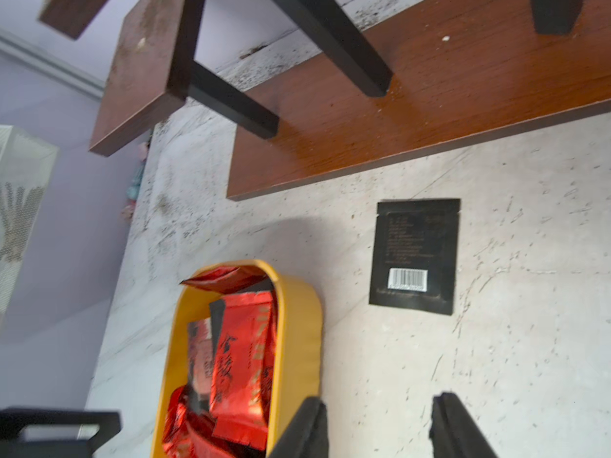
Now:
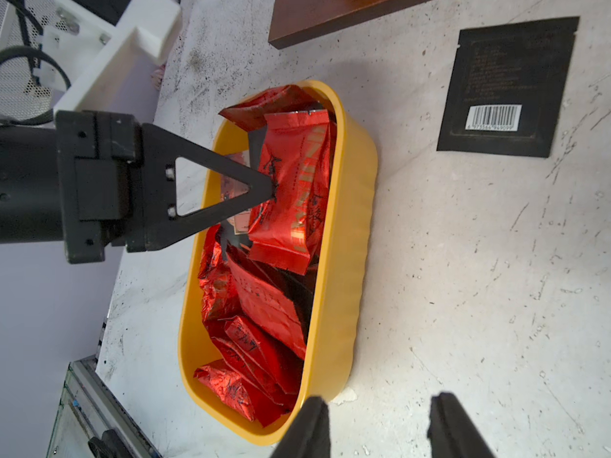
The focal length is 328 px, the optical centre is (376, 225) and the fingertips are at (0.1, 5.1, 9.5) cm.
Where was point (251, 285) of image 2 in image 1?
[210, 454]
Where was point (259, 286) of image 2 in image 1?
[218, 455]
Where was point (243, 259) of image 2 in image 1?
[205, 430]
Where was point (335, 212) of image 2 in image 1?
[282, 372]
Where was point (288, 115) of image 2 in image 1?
[240, 295]
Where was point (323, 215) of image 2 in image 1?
[272, 380]
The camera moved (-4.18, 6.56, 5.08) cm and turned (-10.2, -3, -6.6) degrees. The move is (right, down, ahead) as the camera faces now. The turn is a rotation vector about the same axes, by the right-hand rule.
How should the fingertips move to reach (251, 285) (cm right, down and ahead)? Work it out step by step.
Same point in image 1: (210, 454)
Lens distortion: small, but non-square pixels can throw off triangulation
Estimated depth: about 24.0 cm
Right of the camera: about -9.2 cm
Down from the camera: about 4.1 cm
Offset = (right, down, depth) - fingertips = (-9.2, 4.1, 24.0) - (0.1, 5.1, 9.5) = (-9.3, -1.0, 14.5) cm
Between the fingers? no
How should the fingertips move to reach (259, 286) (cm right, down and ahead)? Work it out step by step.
Same point in image 1: (218, 455)
Lens distortion: small, but non-square pixels can throw off triangulation
Estimated depth: about 23.4 cm
Right of the camera: about -8.3 cm
Down from the camera: about 4.1 cm
Offset = (right, down, depth) - fingertips = (-8.3, 4.1, 23.4) - (0.1, 5.1, 9.5) = (-8.4, -1.0, 13.9) cm
Between the fingers? no
